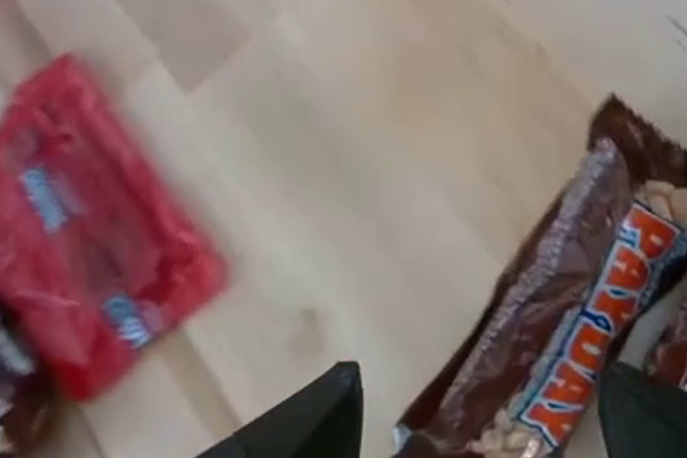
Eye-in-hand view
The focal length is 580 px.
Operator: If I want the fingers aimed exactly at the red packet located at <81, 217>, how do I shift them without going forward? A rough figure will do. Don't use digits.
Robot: left twelve centimetres, up one centimetre
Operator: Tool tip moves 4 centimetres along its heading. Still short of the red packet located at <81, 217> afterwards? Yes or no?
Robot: yes
